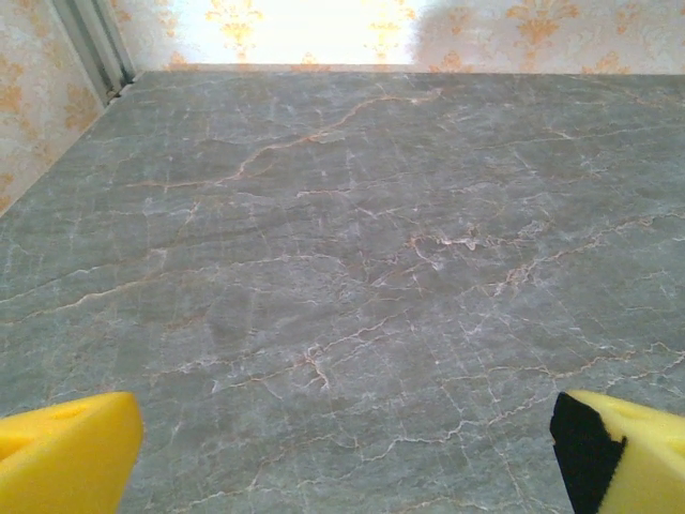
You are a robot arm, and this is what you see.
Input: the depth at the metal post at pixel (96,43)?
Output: About 17 inches.
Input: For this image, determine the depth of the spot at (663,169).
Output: About 11 inches.
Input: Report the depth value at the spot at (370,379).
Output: About 7 inches.
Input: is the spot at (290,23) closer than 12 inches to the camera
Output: No.
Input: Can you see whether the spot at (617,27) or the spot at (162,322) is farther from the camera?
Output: The spot at (617,27).
